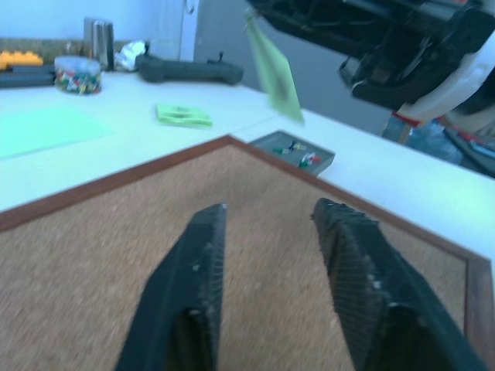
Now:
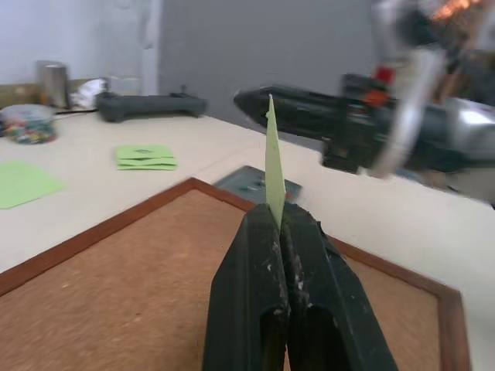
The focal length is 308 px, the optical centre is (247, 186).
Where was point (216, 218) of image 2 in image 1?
[252, 170]
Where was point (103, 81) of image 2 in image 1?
[145, 43]
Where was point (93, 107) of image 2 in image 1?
[135, 68]
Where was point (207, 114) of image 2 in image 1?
[243, 82]
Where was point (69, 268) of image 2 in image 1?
[117, 195]
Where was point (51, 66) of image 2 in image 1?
[97, 22]
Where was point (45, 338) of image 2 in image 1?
[99, 245]
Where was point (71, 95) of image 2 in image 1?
[115, 54]
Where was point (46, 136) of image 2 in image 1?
[92, 88]
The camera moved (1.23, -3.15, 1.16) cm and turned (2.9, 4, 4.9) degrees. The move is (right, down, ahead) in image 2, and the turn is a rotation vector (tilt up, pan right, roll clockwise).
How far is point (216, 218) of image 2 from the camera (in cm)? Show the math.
Same point in image 1: (252, 170)
Lens distortion: small
With the camera's turn undone = (252, 170) rotated by (-2.9, -4, -4.9) degrees = (230, 186)
Shift in y = 186 - 218 = -32 px
Pixels from centre = 186 - 186 = 0 px
Depth = (focal length * move down - pixels from centre * move ahead) / shift = (308 * (-3.15) - 0 * 1.16) / (-32) = (-970.2 - 0) / (-32) = -970.2 / (-32) = 30.3 cm
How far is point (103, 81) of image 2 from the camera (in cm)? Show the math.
Same point in image 1: (145, 43)
Lens distortion: small
With the camera's turn undone = (145, 43) rotated by (-2.9, -4, -4.9) degrees = (112, 68)
Shift in y = 68 - 81 = -13 px
Pixels from centre = 68 - 186 = -118 px
Depth = (focal length * move down - pixels from centre * move ahead) / shift = (308 * (-3.15) - (-118) * 1.16) / (-13) = (-970.2 - (-136.88)) / (-13) = -833.32 / (-13) = 64.1 cm
